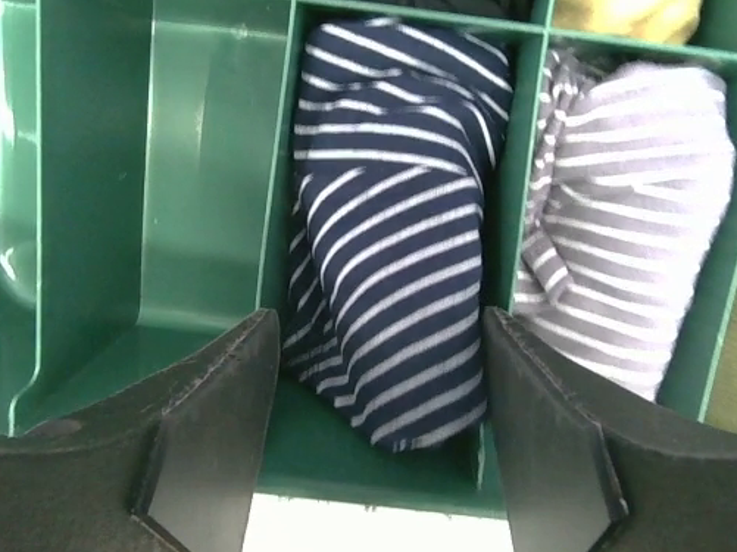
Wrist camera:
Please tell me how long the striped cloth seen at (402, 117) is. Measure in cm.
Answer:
10.8
